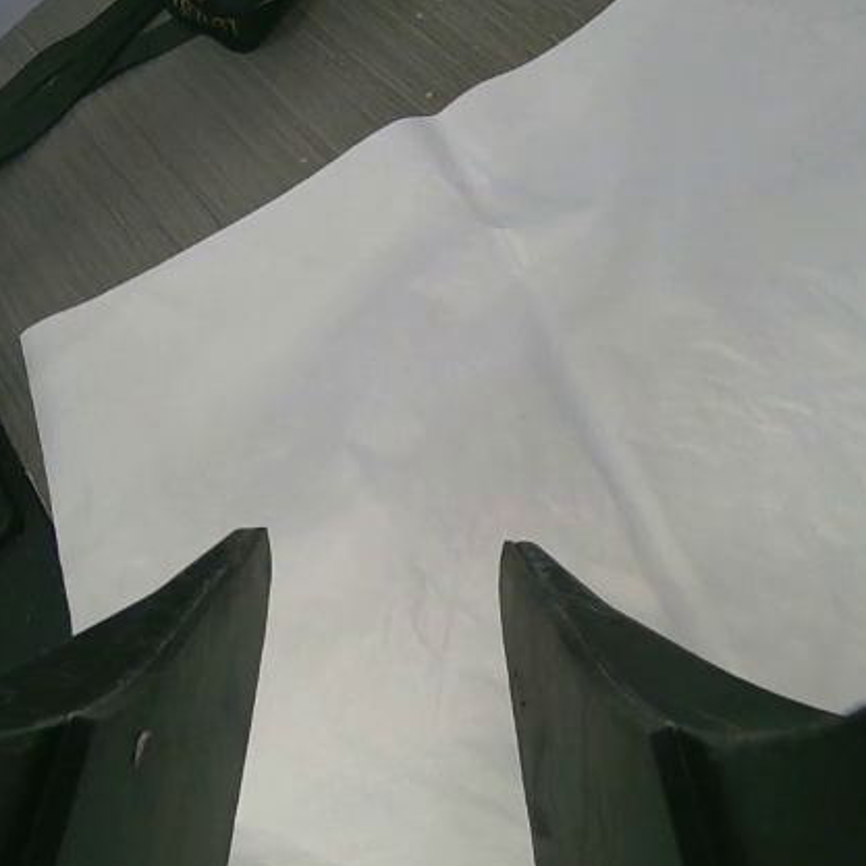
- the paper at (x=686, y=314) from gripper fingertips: 23.4 cm
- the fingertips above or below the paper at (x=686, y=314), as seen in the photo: below
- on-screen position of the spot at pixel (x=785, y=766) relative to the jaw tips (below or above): below
